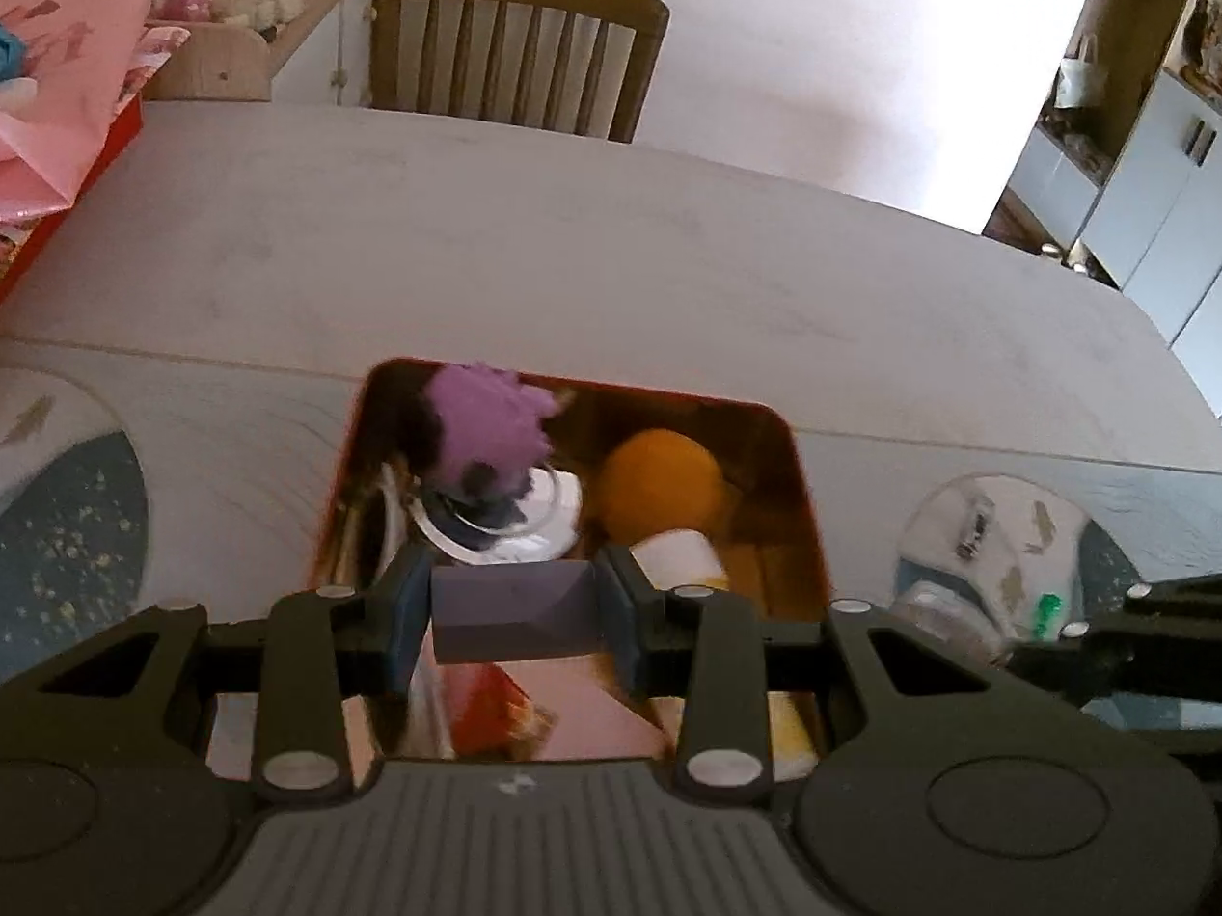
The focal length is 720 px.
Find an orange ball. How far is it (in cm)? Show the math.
Position in the image: (663, 480)
Edge pixels: (596, 495), (720, 474)
Apparent span = sqrt((720 - 596)**2 + (495 - 474)**2) = 126 px
Actual span ~ 5.0 cm
Distance from the camera = focal length * actual span / apparent span = 720 * 5.0 / 126 = 28.6 cm
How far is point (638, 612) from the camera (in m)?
0.105
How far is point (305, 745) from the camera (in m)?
0.063
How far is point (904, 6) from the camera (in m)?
1.014
